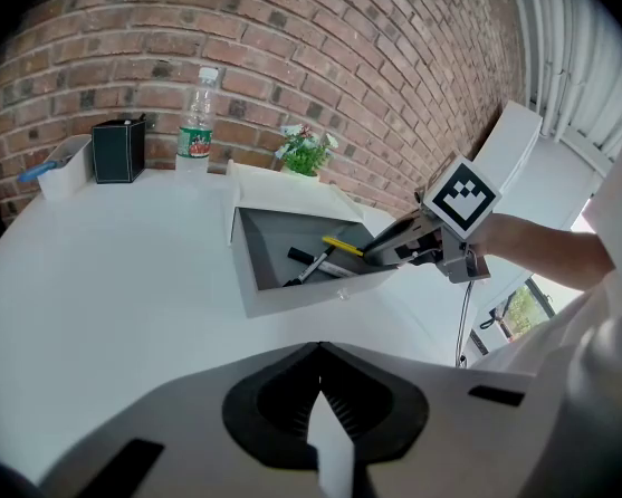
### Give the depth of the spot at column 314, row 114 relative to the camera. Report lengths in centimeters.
40.2

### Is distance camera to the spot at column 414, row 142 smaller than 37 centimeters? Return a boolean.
False

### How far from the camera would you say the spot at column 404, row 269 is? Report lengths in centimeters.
40.9

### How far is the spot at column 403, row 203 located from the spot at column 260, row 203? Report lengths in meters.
0.962

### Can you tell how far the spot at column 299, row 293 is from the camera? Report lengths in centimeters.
16.6

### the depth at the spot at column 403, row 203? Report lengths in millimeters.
917

